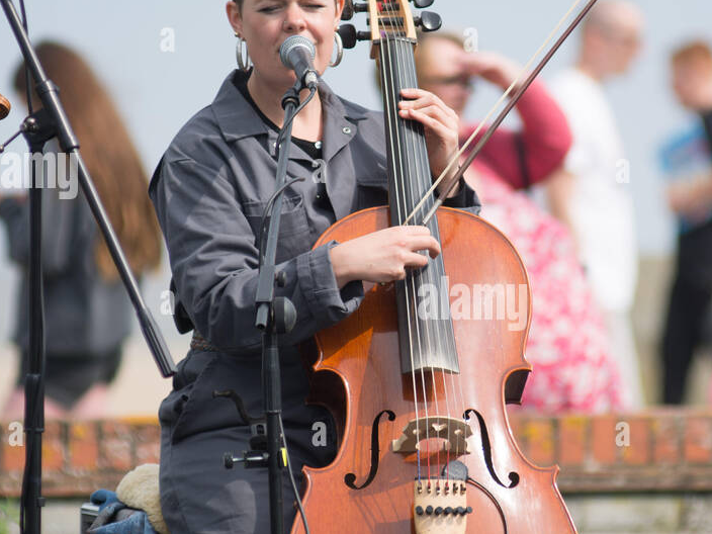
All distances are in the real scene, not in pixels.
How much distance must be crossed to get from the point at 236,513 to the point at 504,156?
4939 millimetres

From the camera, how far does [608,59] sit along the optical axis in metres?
9.97

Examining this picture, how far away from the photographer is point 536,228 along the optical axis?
383 inches

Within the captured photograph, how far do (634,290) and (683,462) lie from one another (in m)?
0.65

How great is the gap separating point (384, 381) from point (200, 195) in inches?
20.5

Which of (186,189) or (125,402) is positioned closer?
(186,189)

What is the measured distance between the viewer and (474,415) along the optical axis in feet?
16.0

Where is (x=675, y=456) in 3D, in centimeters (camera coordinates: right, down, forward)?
(101, 60, 950)

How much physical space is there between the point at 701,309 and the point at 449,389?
16.6 ft

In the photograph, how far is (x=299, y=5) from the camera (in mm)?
5119

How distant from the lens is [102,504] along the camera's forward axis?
572 cm

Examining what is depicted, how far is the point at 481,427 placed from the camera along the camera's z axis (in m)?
4.88

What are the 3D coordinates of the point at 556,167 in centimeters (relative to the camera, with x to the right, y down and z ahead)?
(66, -33, 983)

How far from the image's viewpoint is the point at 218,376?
515cm

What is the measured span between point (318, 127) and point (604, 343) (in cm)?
443

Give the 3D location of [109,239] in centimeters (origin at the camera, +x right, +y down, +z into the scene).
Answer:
(-42, -5, 520)

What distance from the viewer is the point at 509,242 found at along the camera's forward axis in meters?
5.11

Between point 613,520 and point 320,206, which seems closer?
point 320,206

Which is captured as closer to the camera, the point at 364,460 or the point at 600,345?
the point at 364,460

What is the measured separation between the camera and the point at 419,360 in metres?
4.86

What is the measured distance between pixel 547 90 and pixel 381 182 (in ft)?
14.9
